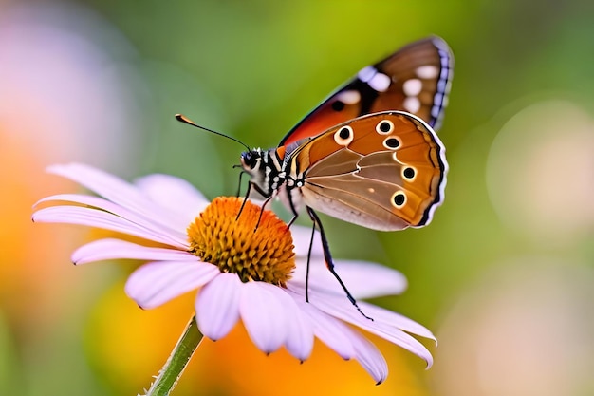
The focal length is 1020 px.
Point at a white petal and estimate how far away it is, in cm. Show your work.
Position in the image: (104, 223)
Edges: (38, 210), (186, 240)
Size in the image = sqrt((186 - 38)^2 + (240 - 210)^2) = 151 px
True size ≈ 3.0 cm
Depth = focal length * true size / size in the image = 1020 * 3.0 / 151 = 20.3 cm
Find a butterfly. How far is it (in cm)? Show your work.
Position in the image: (366, 147)
Edges: (290, 221), (452, 73)
Size in the image = sqrt((452 - 290)^2 + (221 - 73)^2) = 219 px
True size ≈ 5.0 cm
Depth = focal length * true size / size in the image = 1020 * 5.0 / 219 = 23.3 cm
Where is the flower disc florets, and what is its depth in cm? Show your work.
Position in the image: (244, 241)
Edges: (195, 218), (294, 265)
Size in the image = sqrt((294 - 195)^2 + (265 - 218)^2) = 110 px
True size ≈ 2.3 cm
Depth = focal length * true size / size in the image = 1020 * 2.3 / 110 = 21.3 cm
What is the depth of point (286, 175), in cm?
23.4
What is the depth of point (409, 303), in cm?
30.8
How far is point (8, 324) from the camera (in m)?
0.24
